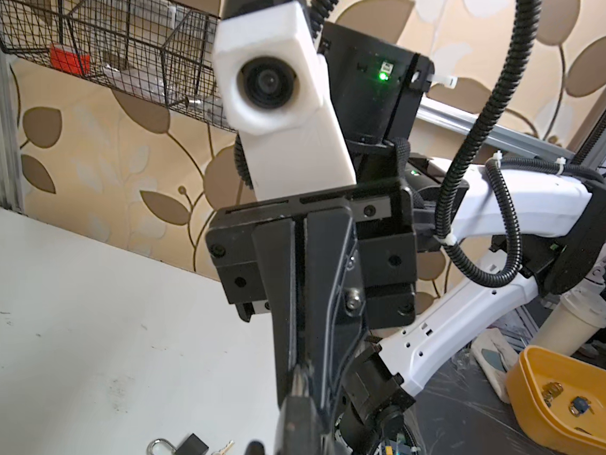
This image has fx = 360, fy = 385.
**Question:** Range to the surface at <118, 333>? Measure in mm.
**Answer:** 548 millimeters.

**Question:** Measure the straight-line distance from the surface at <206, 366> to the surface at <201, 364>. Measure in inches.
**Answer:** 0.4 inches.

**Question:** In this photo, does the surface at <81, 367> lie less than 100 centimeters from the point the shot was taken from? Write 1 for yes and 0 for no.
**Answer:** 1

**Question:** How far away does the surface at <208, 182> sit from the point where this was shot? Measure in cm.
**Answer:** 73.1 centimeters.

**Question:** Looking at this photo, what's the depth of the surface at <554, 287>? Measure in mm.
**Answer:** 412 millimeters.

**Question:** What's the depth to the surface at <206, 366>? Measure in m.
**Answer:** 0.546 meters.

